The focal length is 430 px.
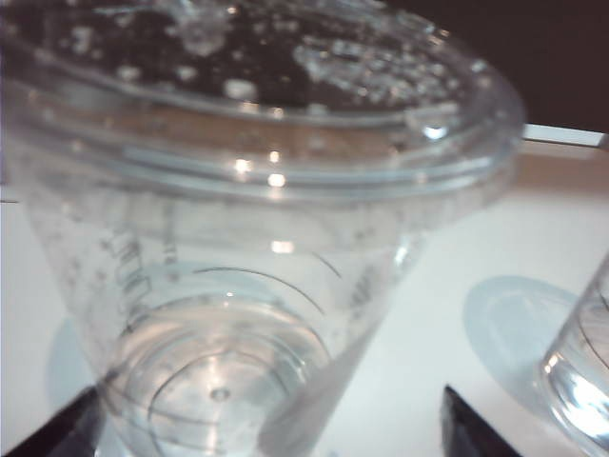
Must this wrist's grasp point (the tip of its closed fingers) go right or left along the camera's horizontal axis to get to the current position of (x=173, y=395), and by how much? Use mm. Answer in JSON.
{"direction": "left", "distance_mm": 48}

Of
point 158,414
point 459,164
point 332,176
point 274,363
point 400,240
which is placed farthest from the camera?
point 459,164

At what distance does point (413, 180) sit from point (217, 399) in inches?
9.54

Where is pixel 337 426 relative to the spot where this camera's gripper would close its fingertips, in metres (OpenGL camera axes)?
(0.019, -0.043, -0.085)

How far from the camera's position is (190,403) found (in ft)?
0.585

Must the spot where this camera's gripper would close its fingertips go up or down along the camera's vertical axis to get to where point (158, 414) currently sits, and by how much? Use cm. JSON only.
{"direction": "down", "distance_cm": 3.5}

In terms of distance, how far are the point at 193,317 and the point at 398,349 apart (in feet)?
0.341

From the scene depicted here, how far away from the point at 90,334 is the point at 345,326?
4.69 inches

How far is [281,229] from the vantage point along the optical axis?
279 mm

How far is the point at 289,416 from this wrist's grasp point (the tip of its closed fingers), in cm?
9.3

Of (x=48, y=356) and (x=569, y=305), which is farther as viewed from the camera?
(x=569, y=305)

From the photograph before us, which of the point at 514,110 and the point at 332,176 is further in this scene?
the point at 514,110

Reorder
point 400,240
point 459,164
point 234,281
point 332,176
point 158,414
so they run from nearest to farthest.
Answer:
point 158,414 → point 234,281 → point 400,240 → point 332,176 → point 459,164

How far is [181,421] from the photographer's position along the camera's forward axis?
6.74 inches

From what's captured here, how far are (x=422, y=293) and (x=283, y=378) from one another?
101 mm

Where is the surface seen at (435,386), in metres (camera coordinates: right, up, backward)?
(0.058, -0.073, -0.203)

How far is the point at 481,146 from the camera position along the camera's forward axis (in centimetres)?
43.9

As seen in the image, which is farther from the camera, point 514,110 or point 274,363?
point 514,110

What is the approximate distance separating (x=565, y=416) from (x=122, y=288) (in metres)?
0.219

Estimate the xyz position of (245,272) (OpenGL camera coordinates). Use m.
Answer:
(-0.038, -0.025, -0.247)

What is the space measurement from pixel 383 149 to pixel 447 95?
0.312 ft

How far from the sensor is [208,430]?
0.170 metres

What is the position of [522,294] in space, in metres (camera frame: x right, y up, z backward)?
(0.130, -0.040, -0.268)

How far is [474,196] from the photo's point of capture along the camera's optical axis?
13.96 inches

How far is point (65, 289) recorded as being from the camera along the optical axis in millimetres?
209

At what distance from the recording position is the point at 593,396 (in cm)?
18.0

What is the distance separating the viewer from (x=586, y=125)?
0.464 metres
